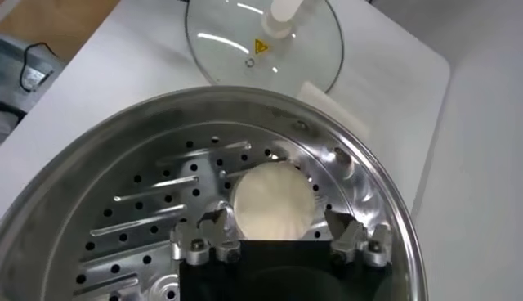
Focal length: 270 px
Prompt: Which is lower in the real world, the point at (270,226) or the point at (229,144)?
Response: the point at (229,144)

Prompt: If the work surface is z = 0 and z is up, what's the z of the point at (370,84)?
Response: roughly 0.0 centimeters

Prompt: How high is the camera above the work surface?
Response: roughly 41.0 centimeters

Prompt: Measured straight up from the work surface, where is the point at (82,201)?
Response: roughly 16.5 centimeters

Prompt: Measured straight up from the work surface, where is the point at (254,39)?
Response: roughly 0.0 centimeters

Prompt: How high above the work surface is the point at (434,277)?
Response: roughly 6.8 centimeters

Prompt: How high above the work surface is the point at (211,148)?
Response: roughly 15.4 centimeters

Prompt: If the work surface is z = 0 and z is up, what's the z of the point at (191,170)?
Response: roughly 15.4 centimeters

